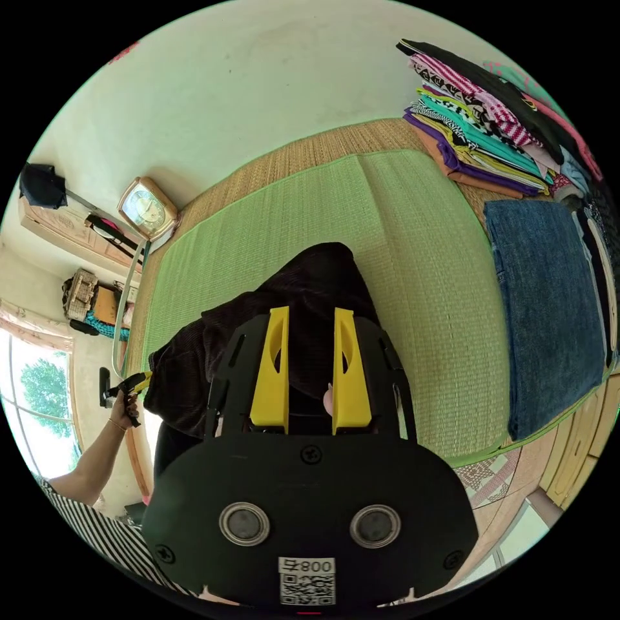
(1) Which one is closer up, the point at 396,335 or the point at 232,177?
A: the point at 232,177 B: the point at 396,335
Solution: B: the point at 396,335
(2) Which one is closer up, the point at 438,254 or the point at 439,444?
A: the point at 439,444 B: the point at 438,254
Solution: A: the point at 439,444
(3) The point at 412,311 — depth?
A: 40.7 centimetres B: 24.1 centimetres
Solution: B: 24.1 centimetres
